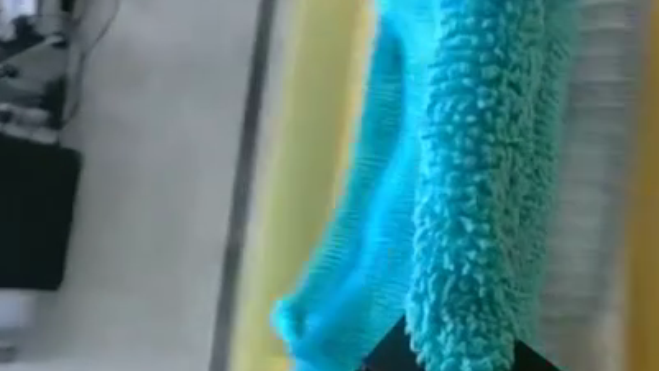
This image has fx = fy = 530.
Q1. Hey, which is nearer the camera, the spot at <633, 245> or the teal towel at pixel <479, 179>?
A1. The teal towel at pixel <479, 179>

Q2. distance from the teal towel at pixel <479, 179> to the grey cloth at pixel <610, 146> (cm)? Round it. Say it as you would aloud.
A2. Nine centimetres

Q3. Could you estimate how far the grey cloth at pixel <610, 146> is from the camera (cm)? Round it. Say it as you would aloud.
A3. Fifteen centimetres

